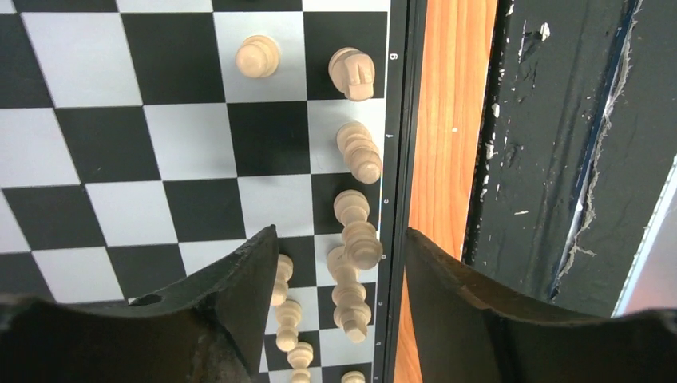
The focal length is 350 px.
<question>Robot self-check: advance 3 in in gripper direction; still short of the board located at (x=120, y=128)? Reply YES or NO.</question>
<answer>NO</answer>
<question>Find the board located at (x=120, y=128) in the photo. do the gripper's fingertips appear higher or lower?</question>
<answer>lower</answer>
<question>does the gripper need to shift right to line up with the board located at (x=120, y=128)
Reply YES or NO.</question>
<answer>NO</answer>
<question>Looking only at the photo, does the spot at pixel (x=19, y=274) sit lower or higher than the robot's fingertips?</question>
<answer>lower</answer>
